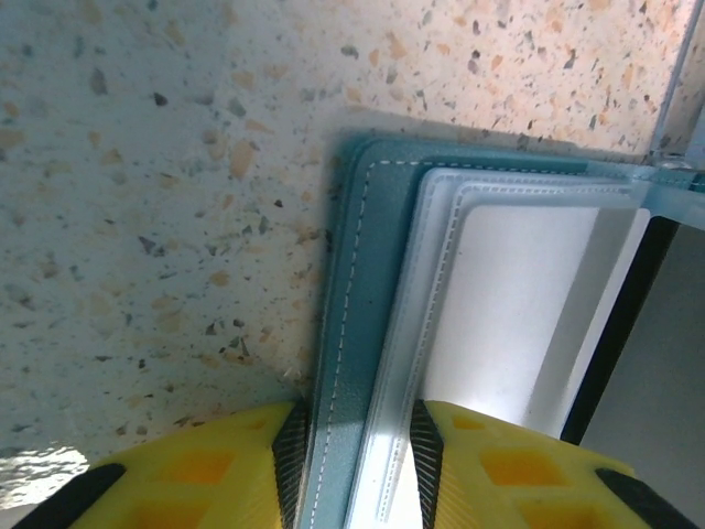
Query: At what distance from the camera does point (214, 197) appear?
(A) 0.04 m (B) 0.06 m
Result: B
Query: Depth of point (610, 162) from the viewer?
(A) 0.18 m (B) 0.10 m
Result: B
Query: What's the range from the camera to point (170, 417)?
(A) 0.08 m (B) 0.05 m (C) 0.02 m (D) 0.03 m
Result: A
